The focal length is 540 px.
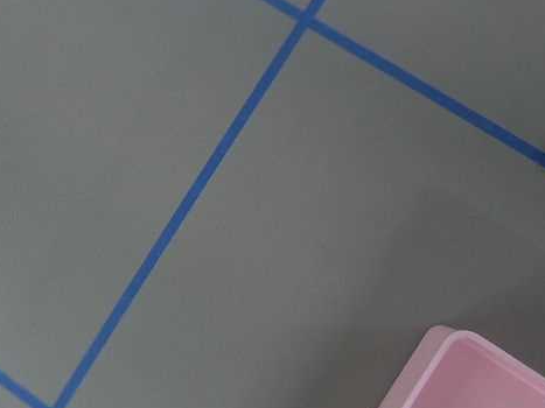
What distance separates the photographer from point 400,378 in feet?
1.386

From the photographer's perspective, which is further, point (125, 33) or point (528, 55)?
point (125, 33)

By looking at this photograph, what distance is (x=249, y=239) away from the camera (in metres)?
0.459

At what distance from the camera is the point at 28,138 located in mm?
490

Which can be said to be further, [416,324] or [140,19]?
[140,19]

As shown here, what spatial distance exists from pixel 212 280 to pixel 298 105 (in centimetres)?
16.5

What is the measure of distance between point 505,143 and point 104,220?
0.344 metres

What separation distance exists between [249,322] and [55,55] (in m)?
0.295

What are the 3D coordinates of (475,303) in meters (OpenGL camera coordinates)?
(0.163, -0.080, -0.432)

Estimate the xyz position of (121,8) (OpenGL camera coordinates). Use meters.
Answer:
(-0.134, 0.175, -0.488)

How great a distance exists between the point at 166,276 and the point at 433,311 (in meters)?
0.224

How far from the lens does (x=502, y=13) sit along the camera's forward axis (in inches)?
17.59

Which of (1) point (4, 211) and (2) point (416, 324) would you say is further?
(1) point (4, 211)

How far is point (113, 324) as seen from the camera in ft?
1.533

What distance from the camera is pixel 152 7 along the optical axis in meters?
0.484

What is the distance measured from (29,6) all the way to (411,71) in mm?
348

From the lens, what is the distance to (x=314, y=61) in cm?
46.3

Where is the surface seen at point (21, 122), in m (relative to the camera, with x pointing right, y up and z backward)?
(-0.225, 0.073, -0.491)

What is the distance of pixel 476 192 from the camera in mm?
438

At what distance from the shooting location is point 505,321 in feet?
1.405

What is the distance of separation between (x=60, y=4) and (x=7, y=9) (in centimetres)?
5.1
